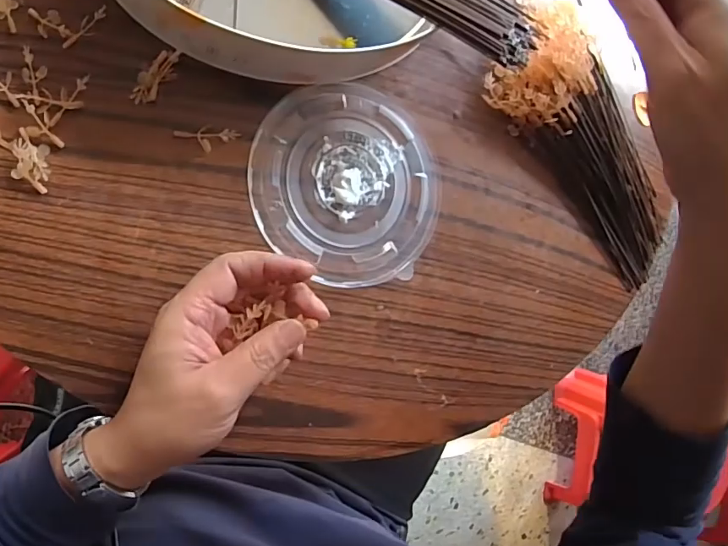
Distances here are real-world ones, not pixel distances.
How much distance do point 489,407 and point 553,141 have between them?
226 mm

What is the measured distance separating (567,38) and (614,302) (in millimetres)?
245

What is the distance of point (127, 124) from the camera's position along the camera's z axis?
0.958 ft

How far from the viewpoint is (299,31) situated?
1.093ft

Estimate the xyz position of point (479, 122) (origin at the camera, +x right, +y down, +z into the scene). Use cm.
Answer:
(9.8, -11.6, 39.9)

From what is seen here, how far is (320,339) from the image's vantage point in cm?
35.6

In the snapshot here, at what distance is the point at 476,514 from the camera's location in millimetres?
1269

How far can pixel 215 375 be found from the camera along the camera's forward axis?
0.842 feet

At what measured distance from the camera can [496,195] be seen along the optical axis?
0.41 m

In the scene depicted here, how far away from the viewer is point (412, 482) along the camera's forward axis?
0.58 meters

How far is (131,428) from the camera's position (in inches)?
9.91

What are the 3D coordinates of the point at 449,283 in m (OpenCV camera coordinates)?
(0.066, 0.008, 0.391)

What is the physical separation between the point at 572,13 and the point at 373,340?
13.04 inches

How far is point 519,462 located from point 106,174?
1.32 meters

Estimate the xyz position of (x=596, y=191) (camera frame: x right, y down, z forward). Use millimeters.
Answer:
(221, -69, 441)

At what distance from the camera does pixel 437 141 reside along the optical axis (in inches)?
15.02
